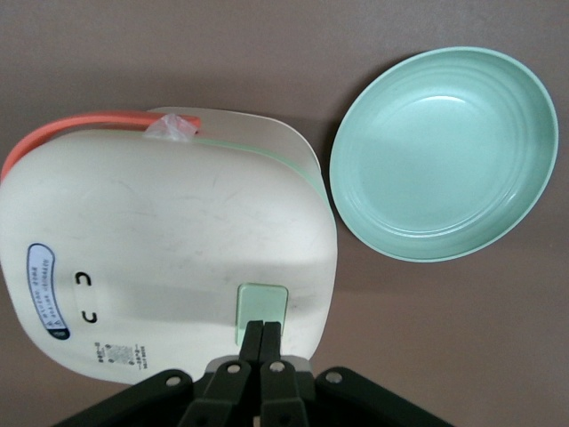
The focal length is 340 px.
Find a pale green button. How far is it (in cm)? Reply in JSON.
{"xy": [263, 304], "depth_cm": 17.8}
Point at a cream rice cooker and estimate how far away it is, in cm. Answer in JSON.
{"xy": [170, 267], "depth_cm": 17.0}
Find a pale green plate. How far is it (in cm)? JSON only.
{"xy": [444, 151], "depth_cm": 32.0}
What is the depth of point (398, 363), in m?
0.443
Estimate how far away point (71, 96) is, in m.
0.320
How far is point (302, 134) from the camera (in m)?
0.325
